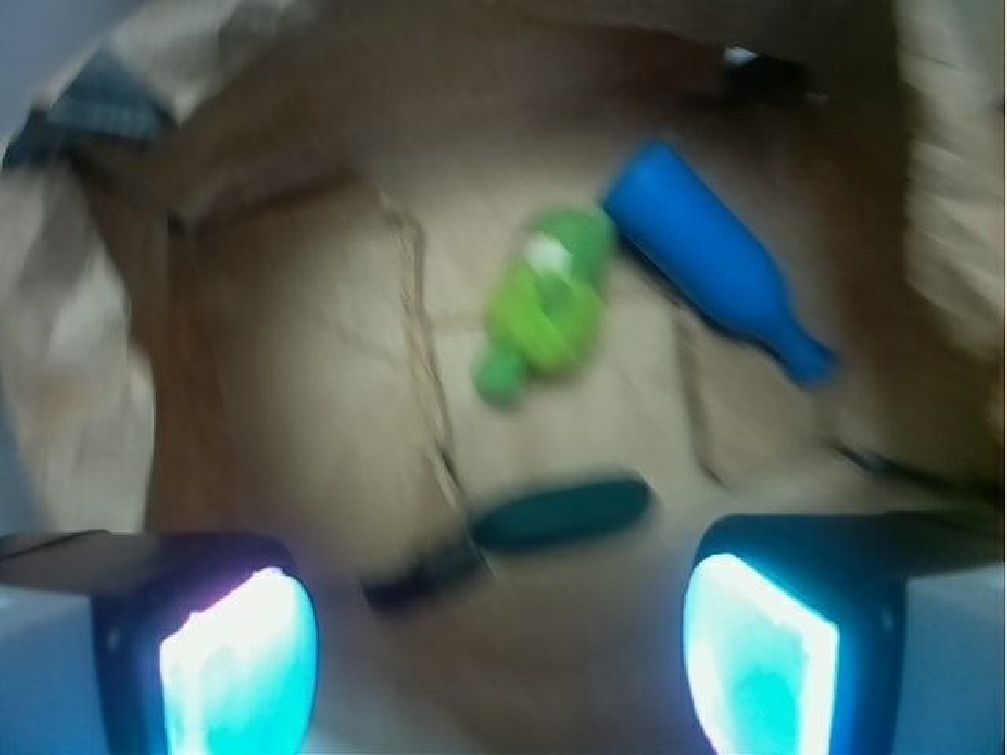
Q: Planning a pinch grasp on the blue bottle near column 658, row 203: how wide is it? Report lengths in cm. Just the number.
A: 3.2
